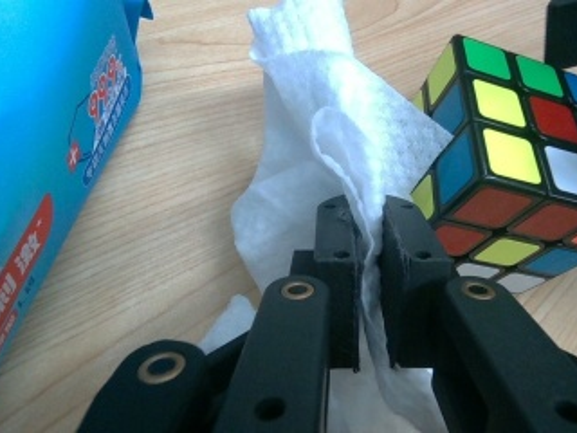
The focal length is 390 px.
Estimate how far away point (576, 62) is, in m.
0.130
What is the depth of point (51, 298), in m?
0.102
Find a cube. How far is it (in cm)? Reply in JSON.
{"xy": [523, 204], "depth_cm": 9.5}
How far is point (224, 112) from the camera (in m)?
0.149
